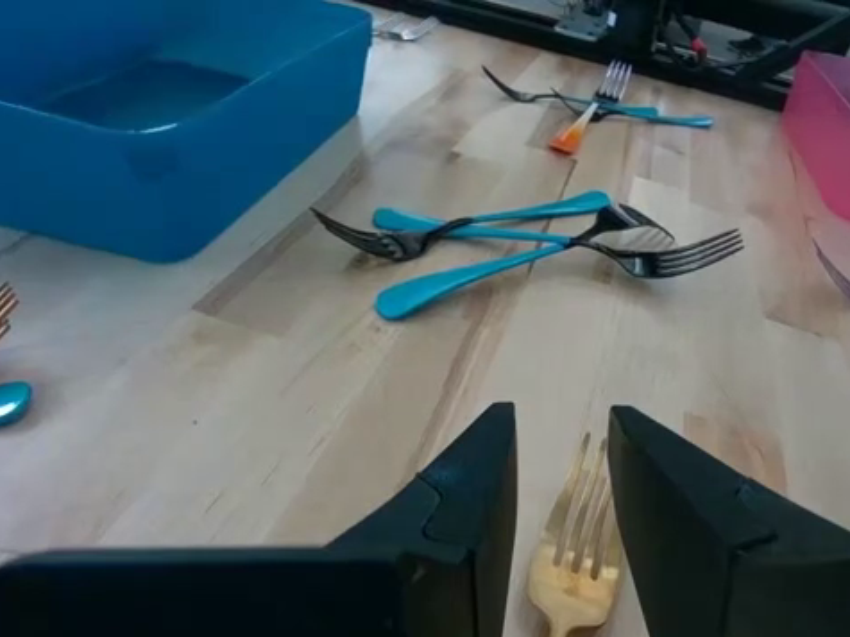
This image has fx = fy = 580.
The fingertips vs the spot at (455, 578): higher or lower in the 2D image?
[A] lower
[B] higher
B

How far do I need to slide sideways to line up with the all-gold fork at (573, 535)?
11mm right

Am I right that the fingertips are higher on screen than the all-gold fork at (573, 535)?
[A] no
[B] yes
B

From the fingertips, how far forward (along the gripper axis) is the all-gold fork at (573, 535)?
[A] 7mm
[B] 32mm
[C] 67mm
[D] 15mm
C

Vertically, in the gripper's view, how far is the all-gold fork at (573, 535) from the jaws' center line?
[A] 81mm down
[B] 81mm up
A

